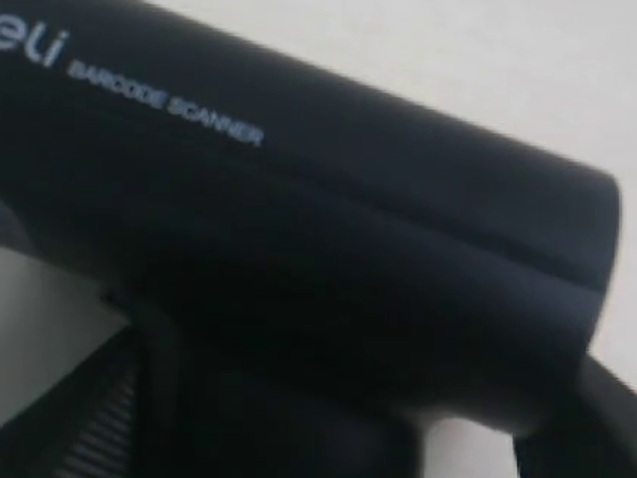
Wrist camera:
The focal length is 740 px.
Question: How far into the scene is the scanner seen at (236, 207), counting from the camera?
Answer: About 0.089 meters

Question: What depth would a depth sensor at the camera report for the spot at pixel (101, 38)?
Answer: About 0.092 meters

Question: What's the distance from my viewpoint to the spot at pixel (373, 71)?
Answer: About 0.165 meters

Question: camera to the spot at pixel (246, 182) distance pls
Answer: About 0.089 meters

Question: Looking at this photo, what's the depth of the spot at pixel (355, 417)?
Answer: About 0.098 meters

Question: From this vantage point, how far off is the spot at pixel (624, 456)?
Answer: About 0.082 meters

